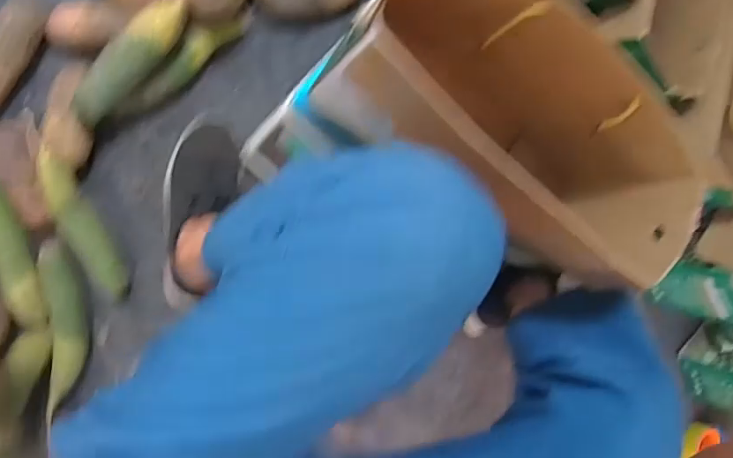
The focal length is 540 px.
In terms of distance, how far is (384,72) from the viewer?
1.310ft

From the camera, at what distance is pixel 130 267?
67.1 cm

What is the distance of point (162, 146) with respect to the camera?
677 millimetres

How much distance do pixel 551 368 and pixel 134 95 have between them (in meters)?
0.55

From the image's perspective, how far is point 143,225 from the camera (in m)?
0.68

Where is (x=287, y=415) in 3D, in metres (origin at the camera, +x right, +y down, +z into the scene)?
(-0.046, 0.111, 0.309)

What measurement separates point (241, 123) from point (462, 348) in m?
0.45

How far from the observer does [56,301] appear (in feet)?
2.02

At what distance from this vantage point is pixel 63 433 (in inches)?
14.23

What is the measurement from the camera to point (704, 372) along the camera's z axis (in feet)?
2.94

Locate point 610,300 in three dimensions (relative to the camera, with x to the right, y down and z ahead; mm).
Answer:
(278, 79, 569)

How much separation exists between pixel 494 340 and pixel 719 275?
1.232 ft

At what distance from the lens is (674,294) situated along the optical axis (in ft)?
2.71

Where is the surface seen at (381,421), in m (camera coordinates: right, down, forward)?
(0.024, 0.282, 0.766)

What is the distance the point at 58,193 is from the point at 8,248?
10.6 centimetres

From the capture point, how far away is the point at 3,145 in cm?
56.5
